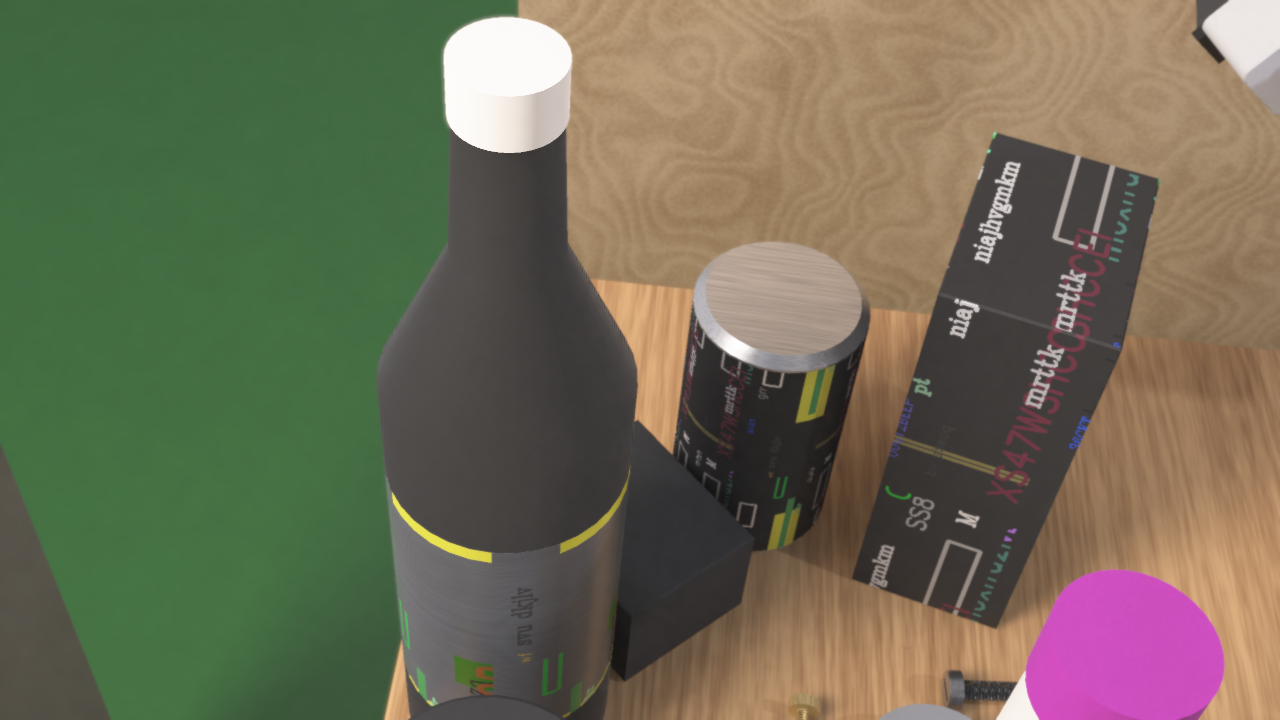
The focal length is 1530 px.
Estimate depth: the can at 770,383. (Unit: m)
It's about 0.551 m away.
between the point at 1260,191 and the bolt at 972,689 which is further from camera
Looks like the point at 1260,191.
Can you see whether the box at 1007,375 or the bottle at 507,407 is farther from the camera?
The box.
